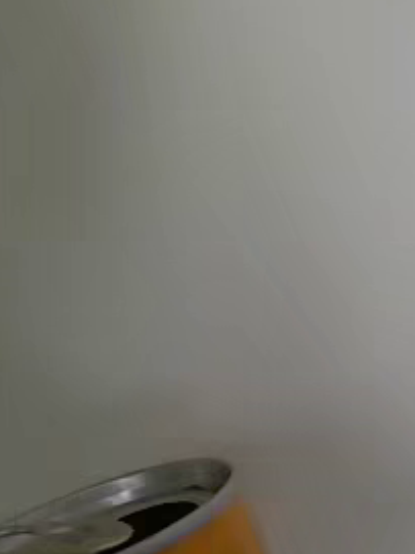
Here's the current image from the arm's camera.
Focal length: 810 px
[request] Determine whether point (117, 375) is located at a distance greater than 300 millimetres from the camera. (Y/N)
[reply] N
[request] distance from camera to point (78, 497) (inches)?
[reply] 5.8 inches
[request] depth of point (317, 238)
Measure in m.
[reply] 0.169 metres
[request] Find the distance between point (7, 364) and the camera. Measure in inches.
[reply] 5.7 inches
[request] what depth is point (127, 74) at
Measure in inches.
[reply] 6.3 inches
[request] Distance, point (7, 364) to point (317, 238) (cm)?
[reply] 6.8 centimetres
